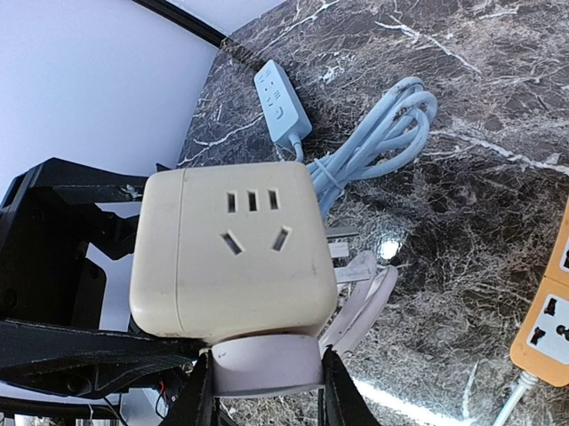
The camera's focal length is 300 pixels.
30 cm: is the spot at (106, 100) farther than that from the camera?
=> Yes
So how far away from us is the spot at (146, 140) in this picture, in centimetres? Tell me briefly.
=> Close to 62.9 cm.
depth from camera for the spot at (419, 389)
Measure in centimetres. Answer in a sentence.
=> The camera is 6.8 cm from the spot at (419, 389).
